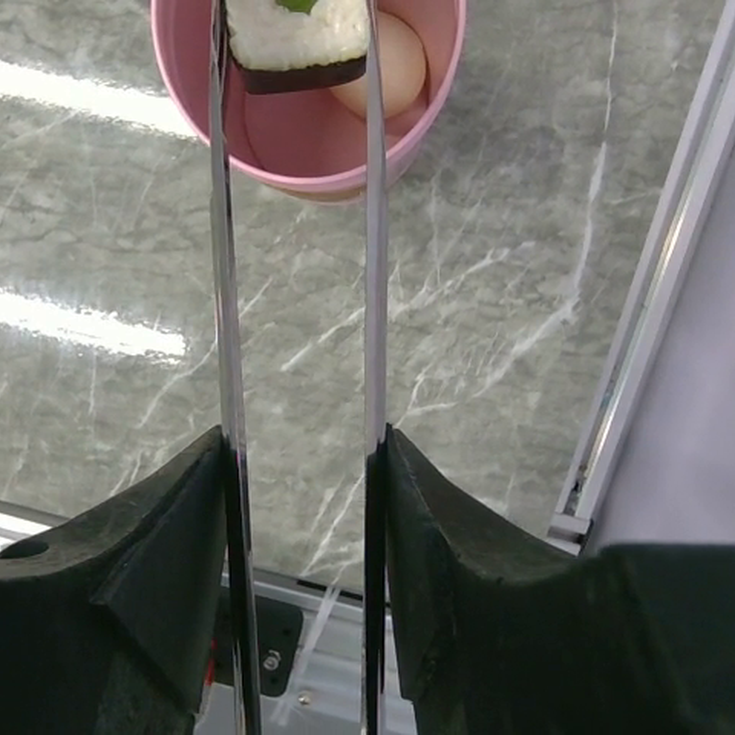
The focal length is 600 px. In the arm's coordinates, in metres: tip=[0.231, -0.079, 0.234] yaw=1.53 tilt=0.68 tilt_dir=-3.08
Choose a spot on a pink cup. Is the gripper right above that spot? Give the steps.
Pink cup: pixel (300, 111)
Where the gripper would land: (350, 321)
Error right in the image ≈ -0.029 m
Error up in the image ≈ 0.120 m
Image right, in the arm's axes = (cos(yaw), sin(yaw)) = (cos(1.53), sin(1.53)) = (0.041, 0.999)
Image up, in the arm's axes = (-sin(yaw), cos(yaw)) = (-0.999, 0.041)
Move = error right × image right + error up × image up = -0.029 × (0.041, 0.999) + 0.120 × (-0.999, 0.041) = (-0.121, -0.024) m
Goal = tip + move = (0.231, -0.079) + (-0.121, -0.024) = (0.110, -0.103) m
Distance to move = √((-0.121)² + (-0.024)²) = 0.123 m
Lined up (within 0.02 m)? 0.123 ≥ 0.02, so no
